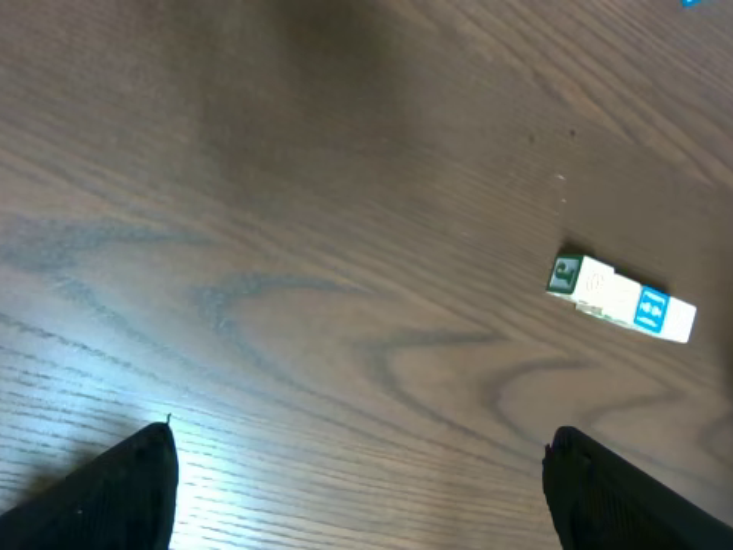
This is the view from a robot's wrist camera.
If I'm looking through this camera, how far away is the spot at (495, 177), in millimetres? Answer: 358 mm.
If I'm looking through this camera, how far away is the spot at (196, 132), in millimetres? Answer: 288 mm.
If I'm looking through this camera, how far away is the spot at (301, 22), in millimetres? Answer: 306 mm.
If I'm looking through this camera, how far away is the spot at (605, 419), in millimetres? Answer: 403 mm.
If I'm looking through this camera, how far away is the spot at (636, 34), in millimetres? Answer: 394 mm.
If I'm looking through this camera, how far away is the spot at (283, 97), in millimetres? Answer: 304 mm.
